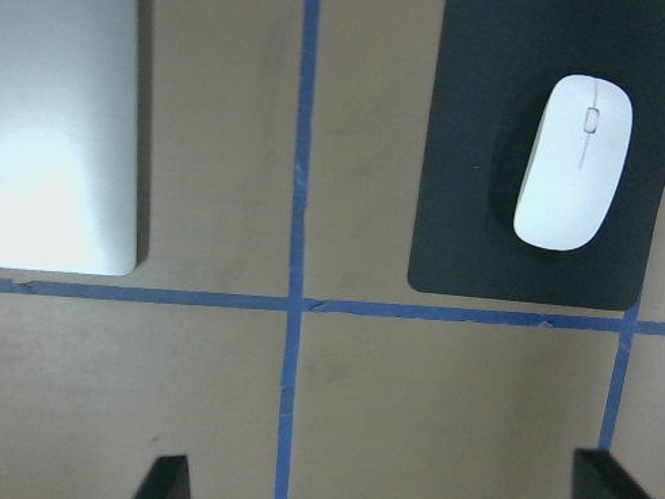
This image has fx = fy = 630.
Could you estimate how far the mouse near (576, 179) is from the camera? 0.395 m
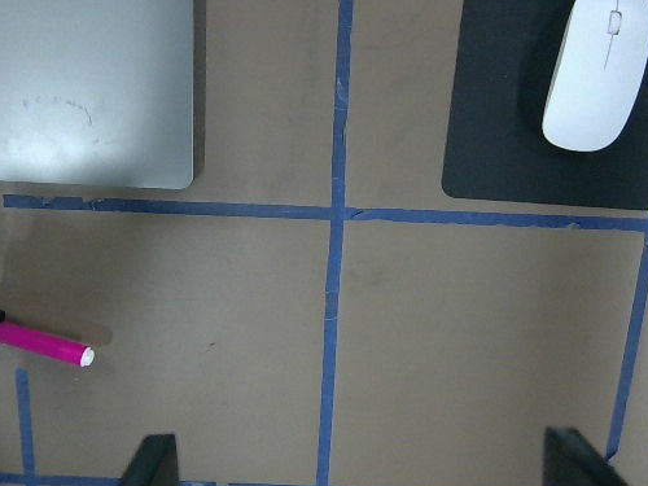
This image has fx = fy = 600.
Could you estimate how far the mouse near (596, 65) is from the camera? 0.400 m
